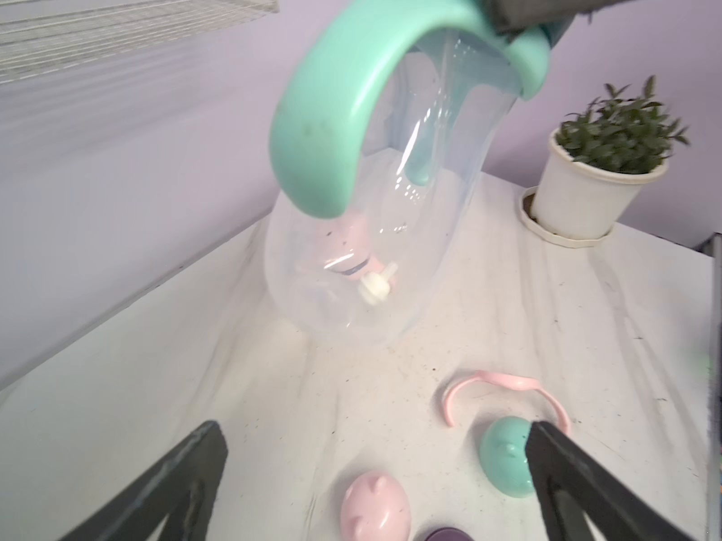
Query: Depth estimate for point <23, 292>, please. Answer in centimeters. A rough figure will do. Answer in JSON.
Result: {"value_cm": 42}
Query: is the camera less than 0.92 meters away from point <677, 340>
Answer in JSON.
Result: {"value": true}
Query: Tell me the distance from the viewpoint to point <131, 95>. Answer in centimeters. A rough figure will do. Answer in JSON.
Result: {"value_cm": 41}
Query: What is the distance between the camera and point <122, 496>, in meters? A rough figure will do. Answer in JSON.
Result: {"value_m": 0.07}
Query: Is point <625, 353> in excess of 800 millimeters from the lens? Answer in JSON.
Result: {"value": false}
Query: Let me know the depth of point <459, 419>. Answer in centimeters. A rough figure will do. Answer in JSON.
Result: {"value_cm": 36}
